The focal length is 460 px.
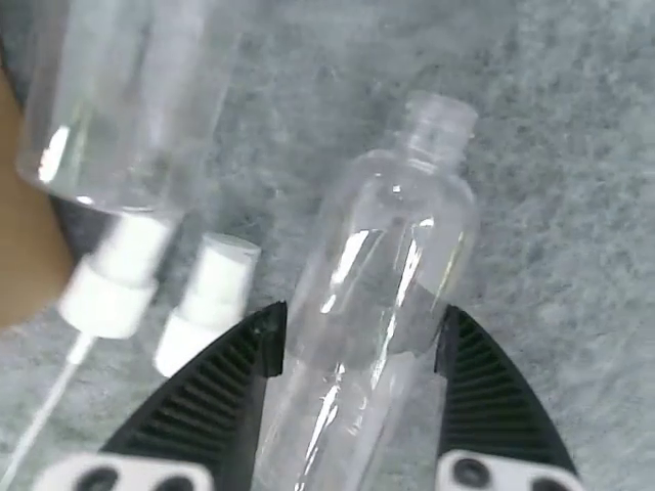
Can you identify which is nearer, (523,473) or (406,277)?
(523,473)

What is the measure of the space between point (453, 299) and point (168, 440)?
0.095 meters

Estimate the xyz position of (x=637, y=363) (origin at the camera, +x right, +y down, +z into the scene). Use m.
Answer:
(0.103, 0.040, 0.152)

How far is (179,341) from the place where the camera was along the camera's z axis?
0.148 metres

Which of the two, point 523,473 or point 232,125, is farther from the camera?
point 232,125

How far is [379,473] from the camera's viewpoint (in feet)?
0.546

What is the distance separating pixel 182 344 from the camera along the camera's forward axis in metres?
0.148

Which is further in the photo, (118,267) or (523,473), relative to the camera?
(118,267)

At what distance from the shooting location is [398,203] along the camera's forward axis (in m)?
0.131

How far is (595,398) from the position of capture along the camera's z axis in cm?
15.6

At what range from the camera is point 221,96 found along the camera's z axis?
131mm

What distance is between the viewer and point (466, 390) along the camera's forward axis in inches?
3.85

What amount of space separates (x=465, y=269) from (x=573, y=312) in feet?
0.125

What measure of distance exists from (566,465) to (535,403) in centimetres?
1.6

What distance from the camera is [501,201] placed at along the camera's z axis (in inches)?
5.42

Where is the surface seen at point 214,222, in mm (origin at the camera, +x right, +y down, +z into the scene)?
(-33, -6, 142)

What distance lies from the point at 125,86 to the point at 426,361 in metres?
0.120

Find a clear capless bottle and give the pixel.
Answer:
(394,247)
